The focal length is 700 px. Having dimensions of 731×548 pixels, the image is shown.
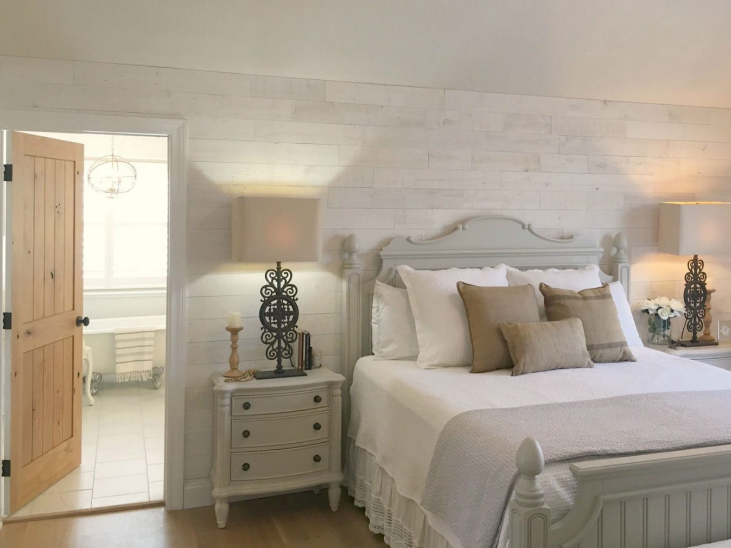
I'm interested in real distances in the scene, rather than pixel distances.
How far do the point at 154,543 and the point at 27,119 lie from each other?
80.0 inches

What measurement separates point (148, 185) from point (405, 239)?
11.5 feet

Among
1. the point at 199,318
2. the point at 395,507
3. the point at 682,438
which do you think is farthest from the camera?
the point at 199,318

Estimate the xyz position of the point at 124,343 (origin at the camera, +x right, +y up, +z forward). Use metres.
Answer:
(-2.02, -0.58, 5.87)

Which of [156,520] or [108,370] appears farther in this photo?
[108,370]

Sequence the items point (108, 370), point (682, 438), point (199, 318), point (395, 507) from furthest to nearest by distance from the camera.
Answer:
1. point (108, 370)
2. point (199, 318)
3. point (395, 507)
4. point (682, 438)

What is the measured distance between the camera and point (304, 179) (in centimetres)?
371

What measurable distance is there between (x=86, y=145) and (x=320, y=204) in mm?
3515

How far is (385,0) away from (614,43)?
1340 millimetres

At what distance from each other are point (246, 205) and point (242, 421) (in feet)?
3.38

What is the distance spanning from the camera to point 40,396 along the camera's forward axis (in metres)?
3.70

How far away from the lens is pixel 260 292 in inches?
142

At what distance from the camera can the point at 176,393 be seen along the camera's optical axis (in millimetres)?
3551

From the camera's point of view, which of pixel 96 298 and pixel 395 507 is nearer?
pixel 395 507

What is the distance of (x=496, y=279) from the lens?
3.75m

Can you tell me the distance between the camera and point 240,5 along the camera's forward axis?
10.2 feet

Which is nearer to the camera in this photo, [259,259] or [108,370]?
[259,259]

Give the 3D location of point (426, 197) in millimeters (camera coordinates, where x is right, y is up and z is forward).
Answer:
(347, 431, 3961)

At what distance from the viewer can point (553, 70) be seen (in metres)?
3.90

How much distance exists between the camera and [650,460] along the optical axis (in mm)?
2030

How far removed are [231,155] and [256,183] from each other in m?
0.19

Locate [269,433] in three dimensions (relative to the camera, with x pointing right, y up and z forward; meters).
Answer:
(-0.46, -0.77, 3.39)

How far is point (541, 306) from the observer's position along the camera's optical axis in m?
3.66
